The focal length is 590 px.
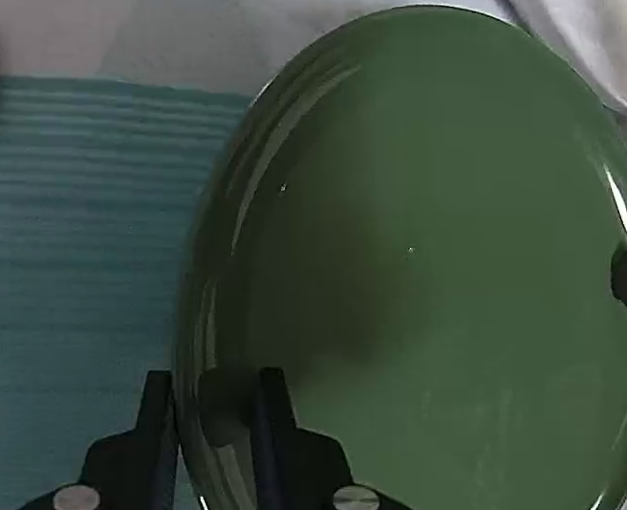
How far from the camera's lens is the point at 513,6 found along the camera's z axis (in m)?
0.236

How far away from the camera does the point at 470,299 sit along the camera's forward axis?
0.509 ft

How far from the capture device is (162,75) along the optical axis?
158mm

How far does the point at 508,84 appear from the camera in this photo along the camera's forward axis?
15.5 cm

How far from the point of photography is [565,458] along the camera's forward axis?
0.172 meters

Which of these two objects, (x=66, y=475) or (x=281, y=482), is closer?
(x=281, y=482)

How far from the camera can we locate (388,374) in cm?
14.4

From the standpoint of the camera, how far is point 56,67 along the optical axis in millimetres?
144

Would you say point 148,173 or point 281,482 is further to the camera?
point 148,173

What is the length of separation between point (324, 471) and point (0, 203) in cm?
10.4

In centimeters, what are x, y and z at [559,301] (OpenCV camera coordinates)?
(7.7, 1.4, 17.1)

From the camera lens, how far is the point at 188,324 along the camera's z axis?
11.4 cm

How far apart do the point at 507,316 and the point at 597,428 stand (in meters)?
0.062

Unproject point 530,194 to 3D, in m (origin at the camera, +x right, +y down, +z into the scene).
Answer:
(0.064, -0.017, 0.164)

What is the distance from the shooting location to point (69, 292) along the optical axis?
0.461ft

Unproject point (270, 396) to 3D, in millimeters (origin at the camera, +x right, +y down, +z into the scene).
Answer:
(-8, 26, 108)

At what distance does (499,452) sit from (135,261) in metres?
0.117

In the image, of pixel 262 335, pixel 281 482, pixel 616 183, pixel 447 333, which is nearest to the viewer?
pixel 281 482

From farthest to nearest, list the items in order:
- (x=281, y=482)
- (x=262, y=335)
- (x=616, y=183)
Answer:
(x=616, y=183) > (x=262, y=335) > (x=281, y=482)

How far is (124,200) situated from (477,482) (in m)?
0.127

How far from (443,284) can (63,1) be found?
0.430 feet

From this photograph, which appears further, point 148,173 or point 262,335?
point 148,173

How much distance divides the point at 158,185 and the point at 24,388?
65 millimetres
